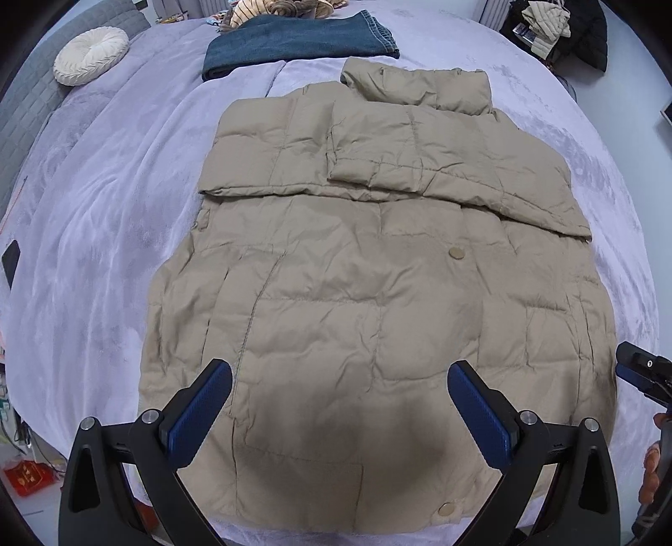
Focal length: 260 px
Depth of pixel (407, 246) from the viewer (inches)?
about 8.3 inches
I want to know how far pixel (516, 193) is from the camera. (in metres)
about 0.229 metres
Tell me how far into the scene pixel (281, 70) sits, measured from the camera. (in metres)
about 0.363 metres
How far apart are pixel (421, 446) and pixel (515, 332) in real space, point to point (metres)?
about 0.127 metres
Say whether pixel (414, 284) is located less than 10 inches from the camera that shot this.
yes
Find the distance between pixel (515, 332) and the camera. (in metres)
about 0.191 metres
